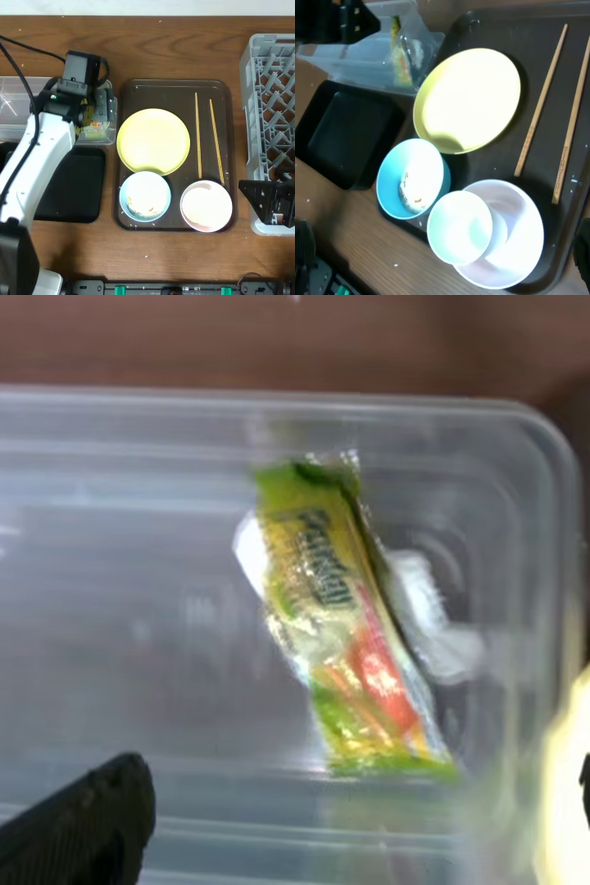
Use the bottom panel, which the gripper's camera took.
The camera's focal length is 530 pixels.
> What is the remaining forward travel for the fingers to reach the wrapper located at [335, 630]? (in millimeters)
97 mm
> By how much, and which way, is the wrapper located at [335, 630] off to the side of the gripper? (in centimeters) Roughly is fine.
Left 1 cm
